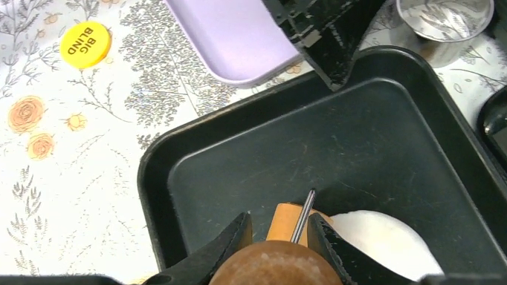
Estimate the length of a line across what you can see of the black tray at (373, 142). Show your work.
Actual size ~ 24.9 cm
Opposite edges: (144, 156), (489, 161)
Size in the image = sqrt((489 - 144)**2 + (161 - 156)**2) = 345 px
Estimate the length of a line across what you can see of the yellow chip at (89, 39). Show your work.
Actual size ~ 5.0 cm
Opposite edges: (67, 63), (103, 26)
Size in the image = sqrt((103 - 67)**2 + (63 - 26)**2) = 52 px
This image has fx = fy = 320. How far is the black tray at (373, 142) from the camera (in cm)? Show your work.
Depth = focal length * actual size / size in the image = 320 * 24.9 / 345 = 23.1 cm
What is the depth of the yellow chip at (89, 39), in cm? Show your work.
Depth = focal length * actual size / size in the image = 320 * 5.0 / 52 = 30.8 cm
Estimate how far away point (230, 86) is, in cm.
28.4
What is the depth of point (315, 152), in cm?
25.8
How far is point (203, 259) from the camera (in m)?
0.091
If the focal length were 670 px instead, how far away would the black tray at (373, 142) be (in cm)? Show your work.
Depth = focal length * actual size / size in the image = 670 * 24.9 / 345 = 48.4 cm
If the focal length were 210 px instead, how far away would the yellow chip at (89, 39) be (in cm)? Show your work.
Depth = focal length * actual size / size in the image = 210 * 5.0 / 52 = 20.2 cm
